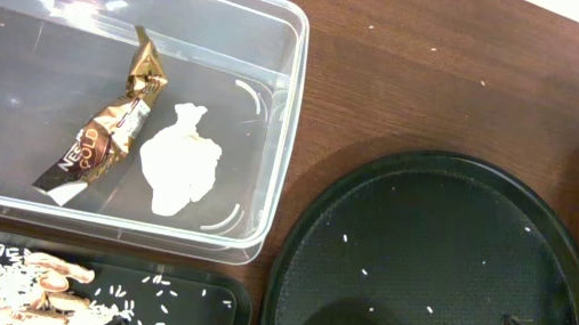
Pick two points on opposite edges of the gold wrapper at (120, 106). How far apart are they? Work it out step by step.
Real span ≈ 14.0 cm
Edge pixels: (57, 203), (156, 53)
Apparent span = √((156 - 57)² + (203 - 53)²) = 180 px
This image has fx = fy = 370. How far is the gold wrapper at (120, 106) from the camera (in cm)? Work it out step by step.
Distance from the camera = focal length × real span / apparent span = 370 × 14.0 / 180 = 28.8 cm
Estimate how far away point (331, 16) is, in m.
0.411
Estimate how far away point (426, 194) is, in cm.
38.8
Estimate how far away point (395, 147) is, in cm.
39.7
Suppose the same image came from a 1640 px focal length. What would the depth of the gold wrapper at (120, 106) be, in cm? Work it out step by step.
Distance from the camera = focal length × real span / apparent span = 1640 × 14.0 / 180 = 127.6 cm
